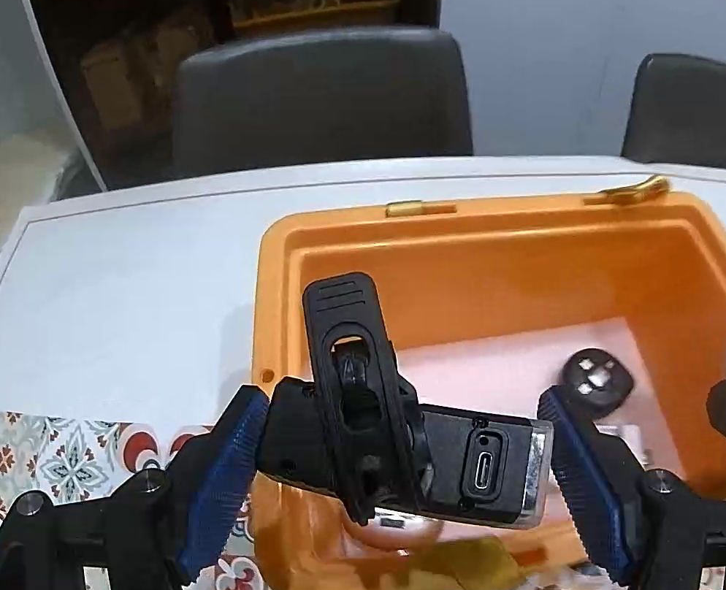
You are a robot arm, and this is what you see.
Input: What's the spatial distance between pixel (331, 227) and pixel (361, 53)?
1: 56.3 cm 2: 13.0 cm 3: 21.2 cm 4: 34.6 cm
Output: 4: 34.6 cm
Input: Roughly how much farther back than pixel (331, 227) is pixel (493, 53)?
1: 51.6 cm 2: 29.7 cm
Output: 1: 51.6 cm
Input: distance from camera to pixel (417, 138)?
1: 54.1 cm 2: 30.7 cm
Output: 1: 54.1 cm
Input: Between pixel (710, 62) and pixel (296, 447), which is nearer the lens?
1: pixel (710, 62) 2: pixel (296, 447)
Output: 2: pixel (296, 447)
